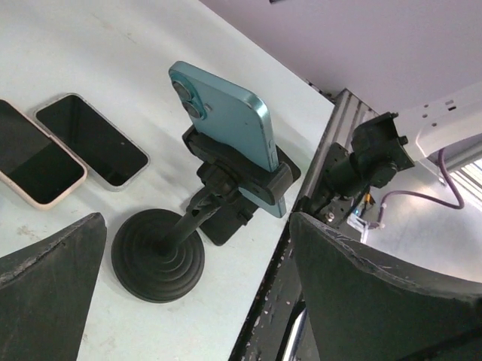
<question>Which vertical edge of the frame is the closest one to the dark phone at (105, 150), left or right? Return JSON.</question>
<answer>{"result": "left"}</answer>
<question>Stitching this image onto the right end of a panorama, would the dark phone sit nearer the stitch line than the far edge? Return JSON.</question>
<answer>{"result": "yes"}</answer>
